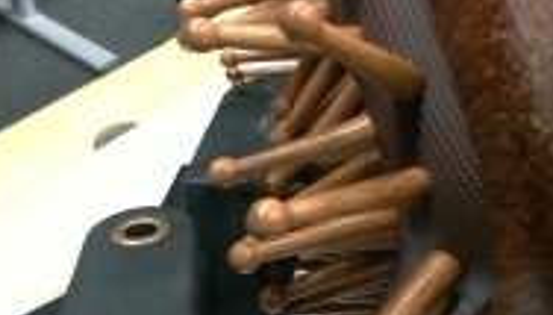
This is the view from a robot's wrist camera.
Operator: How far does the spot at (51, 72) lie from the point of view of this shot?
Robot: 171.4 cm.
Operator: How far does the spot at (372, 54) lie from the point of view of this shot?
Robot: 7.1 cm.
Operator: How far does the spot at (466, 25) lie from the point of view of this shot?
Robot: 6.0 cm.
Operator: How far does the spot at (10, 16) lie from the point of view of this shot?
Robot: 184.0 cm.
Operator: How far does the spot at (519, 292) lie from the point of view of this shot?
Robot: 6.1 cm.
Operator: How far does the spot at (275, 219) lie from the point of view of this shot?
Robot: 7.5 cm.
